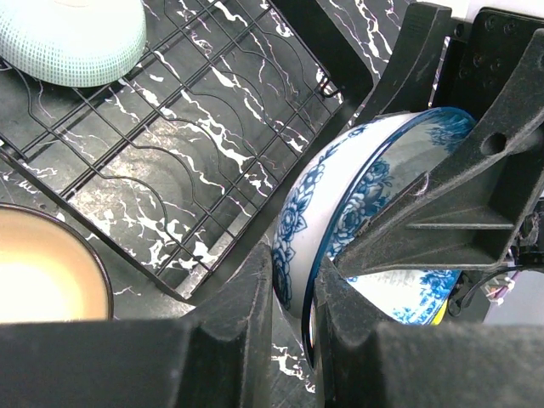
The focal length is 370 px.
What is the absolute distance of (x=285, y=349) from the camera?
363mm

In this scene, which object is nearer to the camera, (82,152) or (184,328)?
(184,328)

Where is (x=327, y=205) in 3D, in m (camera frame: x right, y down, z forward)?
(0.017, 0.000, 0.112)

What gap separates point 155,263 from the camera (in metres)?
0.32

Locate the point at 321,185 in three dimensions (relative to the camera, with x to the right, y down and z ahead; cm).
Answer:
(1.6, -0.6, 11.8)

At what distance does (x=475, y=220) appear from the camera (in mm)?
152

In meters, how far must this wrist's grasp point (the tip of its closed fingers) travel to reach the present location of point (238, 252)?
0.21

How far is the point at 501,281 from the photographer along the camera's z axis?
544mm

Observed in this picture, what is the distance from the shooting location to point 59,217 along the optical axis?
0.955 feet

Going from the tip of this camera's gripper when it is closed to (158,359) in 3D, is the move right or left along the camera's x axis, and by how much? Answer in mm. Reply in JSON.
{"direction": "left", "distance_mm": 19}

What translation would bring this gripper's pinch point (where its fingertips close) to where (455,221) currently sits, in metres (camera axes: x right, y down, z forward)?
(0.069, -0.012, 0.001)

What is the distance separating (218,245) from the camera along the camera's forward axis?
0.35m

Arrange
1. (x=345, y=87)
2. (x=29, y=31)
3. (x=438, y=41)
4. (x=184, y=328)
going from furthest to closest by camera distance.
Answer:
(x=345, y=87), (x=29, y=31), (x=438, y=41), (x=184, y=328)

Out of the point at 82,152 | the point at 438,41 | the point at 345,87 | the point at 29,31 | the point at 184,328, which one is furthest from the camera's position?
the point at 345,87

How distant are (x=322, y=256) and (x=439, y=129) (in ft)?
0.26

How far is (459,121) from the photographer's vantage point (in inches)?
5.74

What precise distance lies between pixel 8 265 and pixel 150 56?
20.9cm

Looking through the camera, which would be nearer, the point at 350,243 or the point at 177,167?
the point at 350,243

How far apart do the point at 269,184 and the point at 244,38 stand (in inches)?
6.10

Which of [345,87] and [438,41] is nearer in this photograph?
[438,41]

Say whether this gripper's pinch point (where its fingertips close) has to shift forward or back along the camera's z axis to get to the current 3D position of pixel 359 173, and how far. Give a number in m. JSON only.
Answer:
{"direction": "back", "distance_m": 0.039}

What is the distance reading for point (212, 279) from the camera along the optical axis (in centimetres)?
33.9

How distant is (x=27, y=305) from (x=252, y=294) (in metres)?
0.21

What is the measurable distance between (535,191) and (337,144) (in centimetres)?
8.7

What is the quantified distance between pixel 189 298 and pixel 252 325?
0.884ft

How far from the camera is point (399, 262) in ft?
0.51

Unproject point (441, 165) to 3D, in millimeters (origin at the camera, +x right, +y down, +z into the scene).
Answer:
(65, -15, 136)
